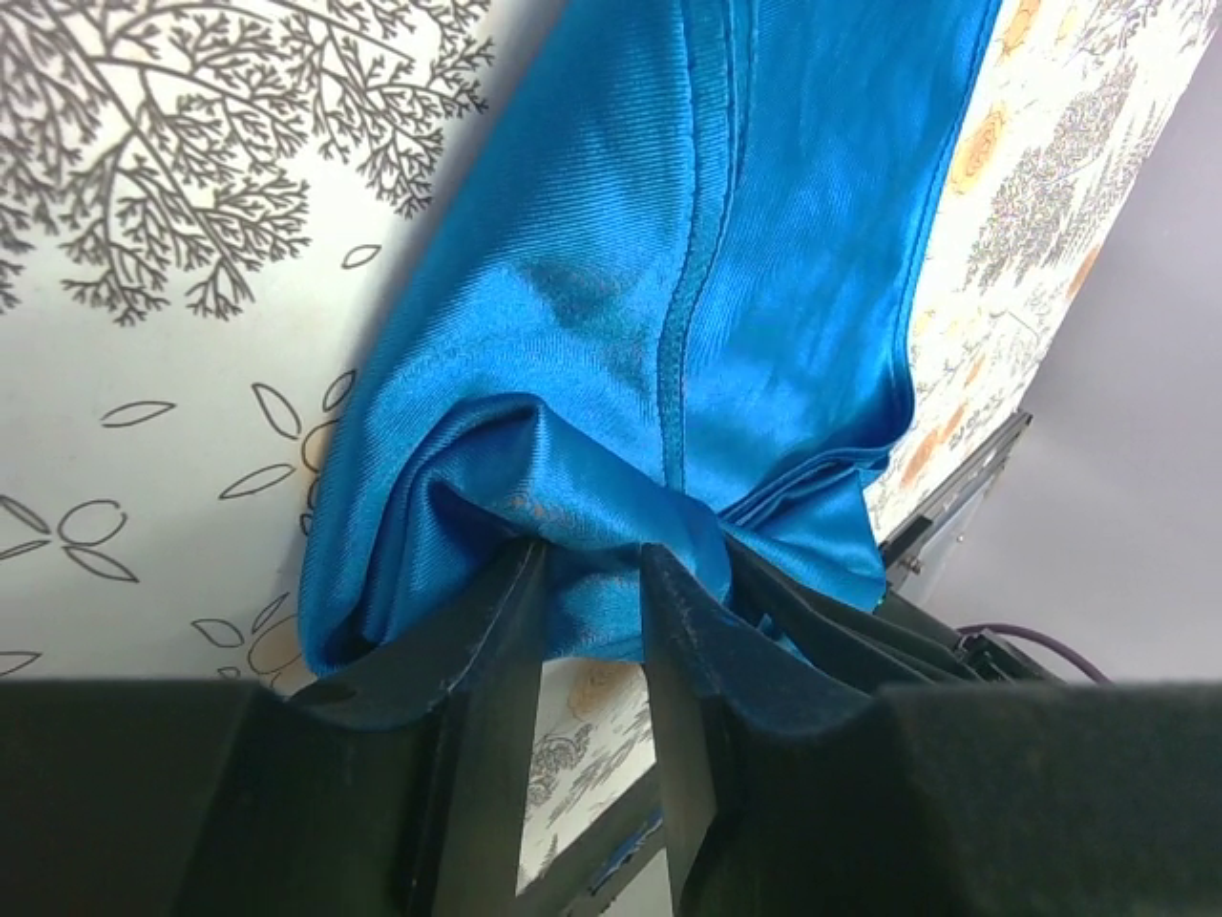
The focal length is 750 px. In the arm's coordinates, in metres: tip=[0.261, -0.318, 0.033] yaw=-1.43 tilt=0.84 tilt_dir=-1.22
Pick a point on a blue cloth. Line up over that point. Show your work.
Blue cloth: pixel (638, 344)
Spot straight below the gripper: (586, 554)
Gap right in the picture ≈ 0.029 m
Gap up in the picture ≈ 0.029 m
Picture right, in the arm's axes = (cos(yaw), sin(yaw)) = (cos(-1.43), sin(-1.43)) = (0.140, -0.990)
Picture up, in the arm's axes = (-sin(yaw), cos(yaw)) = (0.990, 0.140)
Move = gap right · picture right + gap up · picture up = 0.029 · (0.140, -0.990) + 0.029 · (0.990, 0.140) = (0.033, -0.025) m
New position = tip + move = (0.261, -0.318) + (0.033, -0.025) = (0.294, -0.343) m
Length of the move = √(0.033² + (-0.025)²) = 0.041 m
Lined up before the move (within 0.02 m)? 0.041 ≥ 0.02, so no
